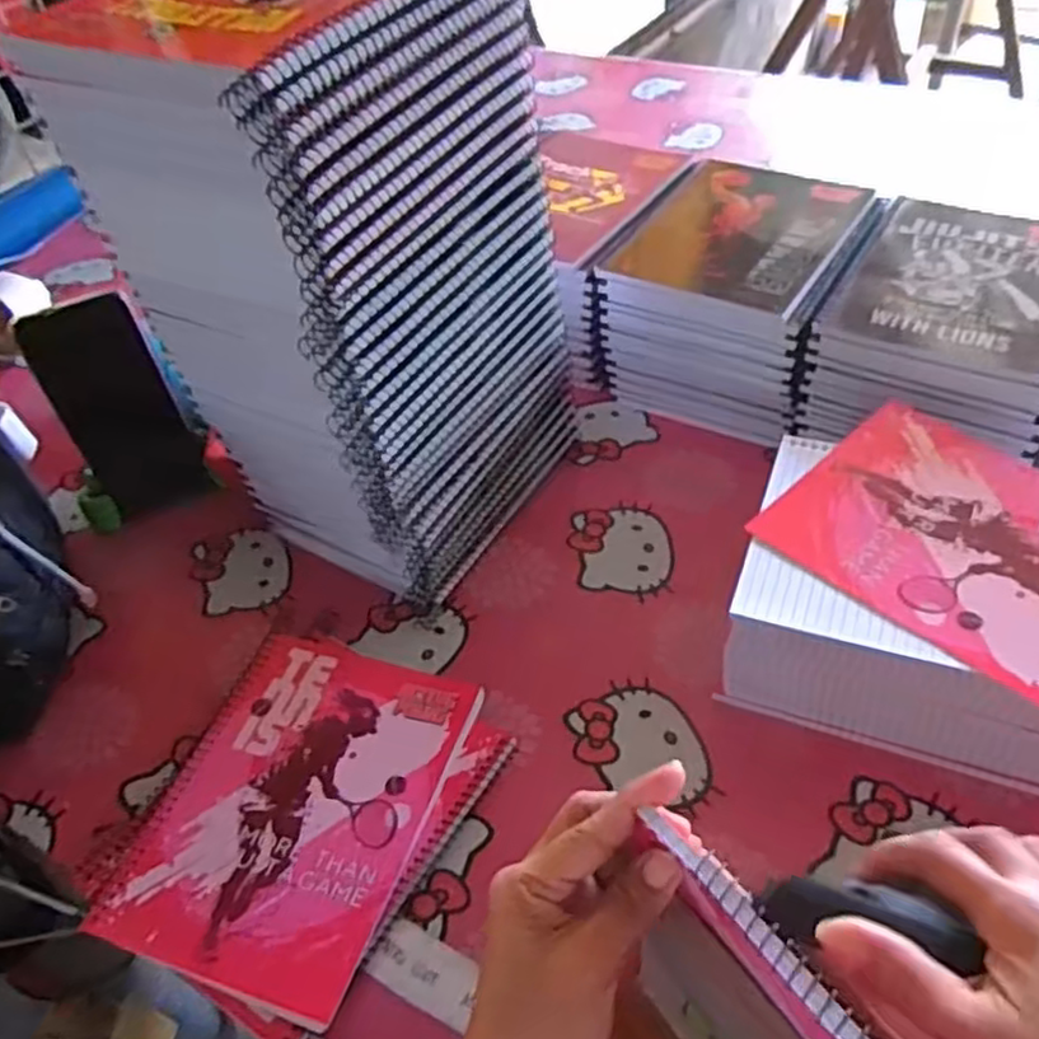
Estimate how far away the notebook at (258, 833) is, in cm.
47.5
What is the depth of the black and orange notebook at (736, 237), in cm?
65.1
